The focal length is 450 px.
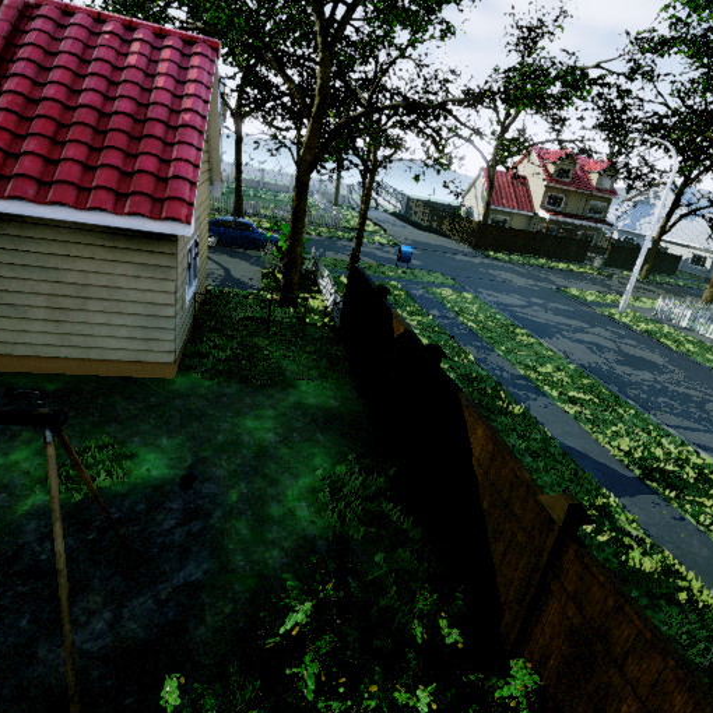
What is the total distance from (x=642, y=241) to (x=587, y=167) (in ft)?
47.0

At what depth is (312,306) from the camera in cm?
1499

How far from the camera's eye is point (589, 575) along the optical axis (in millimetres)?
3305

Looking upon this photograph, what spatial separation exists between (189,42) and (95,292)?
5.67m

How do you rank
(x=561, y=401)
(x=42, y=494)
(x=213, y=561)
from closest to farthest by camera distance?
1. (x=213, y=561)
2. (x=42, y=494)
3. (x=561, y=401)

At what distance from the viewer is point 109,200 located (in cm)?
752

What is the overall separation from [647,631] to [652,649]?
0.10m

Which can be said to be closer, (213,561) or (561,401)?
(213,561)

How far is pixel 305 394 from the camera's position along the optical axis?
373 inches

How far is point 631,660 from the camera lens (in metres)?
2.93

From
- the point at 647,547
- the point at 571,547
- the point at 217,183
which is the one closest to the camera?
the point at 571,547

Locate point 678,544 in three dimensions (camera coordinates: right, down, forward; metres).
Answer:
(5.35, 3.10, 7.26)

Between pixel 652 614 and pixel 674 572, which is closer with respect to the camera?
pixel 652 614

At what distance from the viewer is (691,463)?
383 inches

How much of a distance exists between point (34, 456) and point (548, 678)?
7.12 meters

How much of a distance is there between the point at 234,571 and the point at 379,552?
1760 mm

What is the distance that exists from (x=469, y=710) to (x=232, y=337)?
9581mm

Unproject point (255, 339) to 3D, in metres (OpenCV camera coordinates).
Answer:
(-2.62, -0.49, 11.89)

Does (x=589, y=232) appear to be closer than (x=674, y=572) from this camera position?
No

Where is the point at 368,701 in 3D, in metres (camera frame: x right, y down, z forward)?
(0.07, 1.81, 2.45)

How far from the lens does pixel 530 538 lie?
4.00 metres

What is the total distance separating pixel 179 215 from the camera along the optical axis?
771 centimetres

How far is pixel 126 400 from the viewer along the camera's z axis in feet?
28.0
